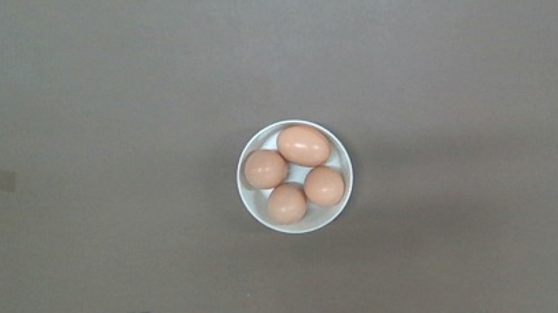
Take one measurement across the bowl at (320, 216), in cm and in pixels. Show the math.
True size ≈ 12.1 cm
Edges: (237, 176), (352, 176)
Size in the image = 352 − 237 = 115 px
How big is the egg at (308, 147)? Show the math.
True size ≈ 5.7 cm
Edges: (278, 137), (330, 154)
Size in the image = √((330 − 278)² + (154 − 137)²) = 55 px
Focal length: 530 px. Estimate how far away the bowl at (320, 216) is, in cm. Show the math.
Distance = focal length × true size ÷ size in the image = 530 × 12.1 ÷ 115 = 55.8 cm
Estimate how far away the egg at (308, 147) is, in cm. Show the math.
Distance = focal length × true size ÷ size in the image = 530 × 5.7 ÷ 55 = 54.9 cm
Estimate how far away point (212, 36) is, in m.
0.57
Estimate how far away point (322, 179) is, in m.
0.55
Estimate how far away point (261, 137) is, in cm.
55.8
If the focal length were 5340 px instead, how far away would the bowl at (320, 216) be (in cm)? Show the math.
Distance = focal length × true size ÷ size in the image = 5340 × 12.1 ÷ 115 = 561.9 cm
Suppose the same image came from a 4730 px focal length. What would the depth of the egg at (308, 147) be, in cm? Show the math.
Distance = focal length × true size ÷ size in the image = 4730 × 5.7 ÷ 55 = 490.2 cm
